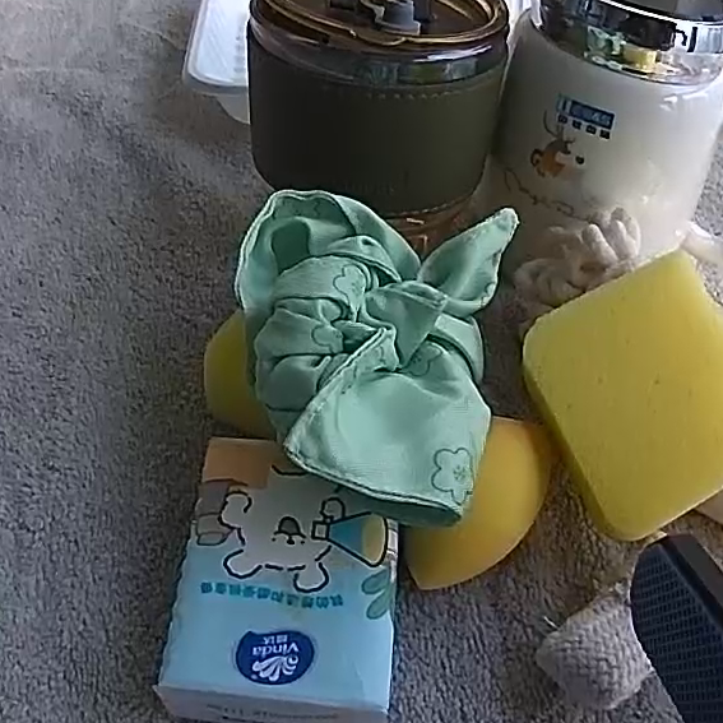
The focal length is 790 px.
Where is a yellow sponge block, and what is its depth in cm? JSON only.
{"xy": [649, 389], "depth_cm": 19.3}
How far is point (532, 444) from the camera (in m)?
0.201
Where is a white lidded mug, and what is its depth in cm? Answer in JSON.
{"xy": [629, 103], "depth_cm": 23.6}
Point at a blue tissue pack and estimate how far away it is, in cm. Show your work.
Position in the image: (284, 601)
Edges: (177, 574), (396, 602)
Span in the image = sqrt((396 - 177)^2 + (602 - 574)^2) = 221 px
True span: about 5.3 cm
Depth = focal length * true span / span in the image = 790 * 5.3 / 221 = 18.9 cm
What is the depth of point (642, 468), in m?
0.189
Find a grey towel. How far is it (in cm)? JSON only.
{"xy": [4, 329], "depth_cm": 27.6}
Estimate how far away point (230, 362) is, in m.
0.234
